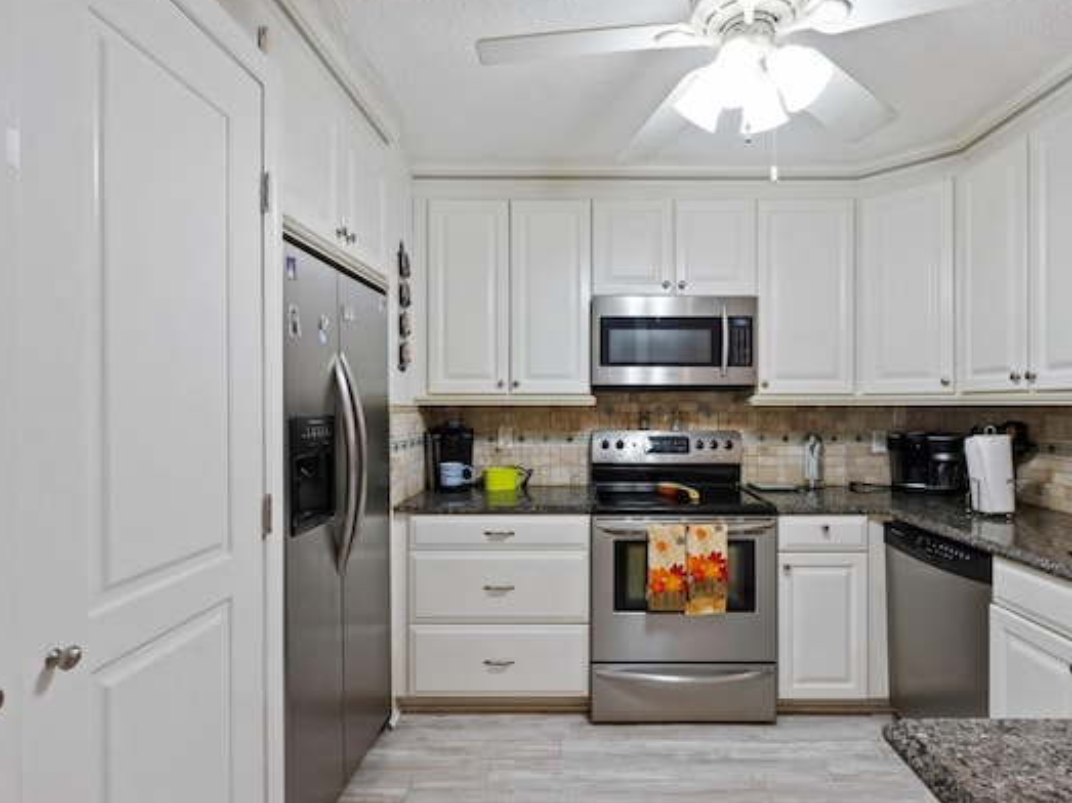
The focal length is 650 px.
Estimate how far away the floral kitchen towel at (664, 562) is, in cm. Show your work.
Edges: (666, 523), (666, 612)
True size ≈ 35.3 cm
Apparent size = 612 − 523 = 89 px
Distance = focal length × true size ÷ apparent size = 650 × 35.3 ÷ 89 = 257.8 cm
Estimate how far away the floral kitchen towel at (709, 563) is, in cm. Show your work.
Edges: (707, 522), (706, 615)
True size ≈ 36.9 cm
Apparent size = √((707 − 706)² + (615 − 522)²) = 93 px
Distance = focal length × true size ÷ apparent size = 650 × 36.9 ÷ 93 = 257.9 cm
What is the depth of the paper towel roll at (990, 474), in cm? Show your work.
Edges: (987, 433), (993, 516)
True size ≈ 30.3 cm
Apparent size = √((993 − 987)² + (516 − 433)²) = 83 px
Distance = focal length × true size ÷ apparent size = 650 × 30.3 ÷ 83 = 237.3 cm
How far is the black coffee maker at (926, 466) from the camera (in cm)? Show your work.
Edges: (889, 463), (965, 463)
True size ≈ 34.0 cm
Apparent size = 965 − 889 = 76 px
Distance = focal length × true size ÷ apparent size = 650 × 34.0 ÷ 76 = 290.8 cm
